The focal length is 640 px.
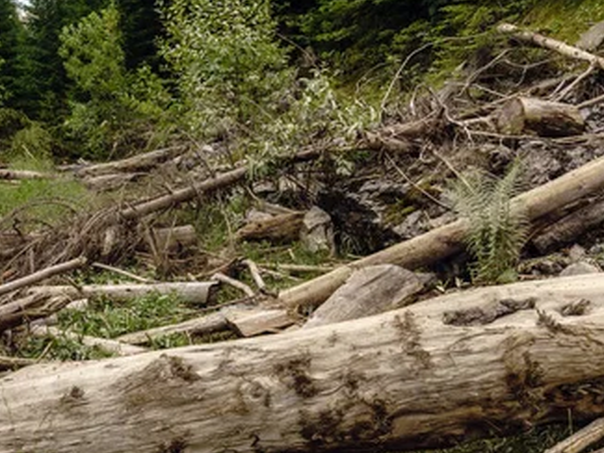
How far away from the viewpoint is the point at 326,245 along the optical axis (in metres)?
6.03

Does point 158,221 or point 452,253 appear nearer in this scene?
point 452,253

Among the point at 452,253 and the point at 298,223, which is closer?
the point at 452,253

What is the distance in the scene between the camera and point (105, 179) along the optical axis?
35.5 ft

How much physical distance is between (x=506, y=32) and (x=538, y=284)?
7.18 meters

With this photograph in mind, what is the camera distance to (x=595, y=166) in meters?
4.80

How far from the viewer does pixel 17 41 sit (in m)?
25.7

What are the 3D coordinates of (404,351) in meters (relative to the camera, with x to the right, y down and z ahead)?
(0.41, 0.50, 2.61)

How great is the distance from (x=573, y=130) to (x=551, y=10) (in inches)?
251

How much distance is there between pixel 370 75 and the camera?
538 inches

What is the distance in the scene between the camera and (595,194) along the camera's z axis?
15.7ft

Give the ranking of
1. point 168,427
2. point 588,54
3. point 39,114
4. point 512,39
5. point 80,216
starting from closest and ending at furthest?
1. point 168,427
2. point 80,216
3. point 588,54
4. point 512,39
5. point 39,114

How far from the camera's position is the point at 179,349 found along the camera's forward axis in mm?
2812

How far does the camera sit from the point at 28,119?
67.8 feet

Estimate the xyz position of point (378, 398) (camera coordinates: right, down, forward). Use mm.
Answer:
(297, 675, 2543)

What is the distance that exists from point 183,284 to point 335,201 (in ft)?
6.84

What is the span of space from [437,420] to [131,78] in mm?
16771

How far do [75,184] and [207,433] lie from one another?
9.60 metres

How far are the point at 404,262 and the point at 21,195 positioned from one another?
7497 mm

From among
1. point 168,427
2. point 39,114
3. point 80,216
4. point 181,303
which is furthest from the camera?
point 39,114

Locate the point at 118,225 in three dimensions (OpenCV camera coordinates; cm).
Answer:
(-174, -1, 594)

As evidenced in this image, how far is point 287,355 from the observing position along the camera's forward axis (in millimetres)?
2662

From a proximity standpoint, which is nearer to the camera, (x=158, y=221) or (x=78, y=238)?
(x=78, y=238)
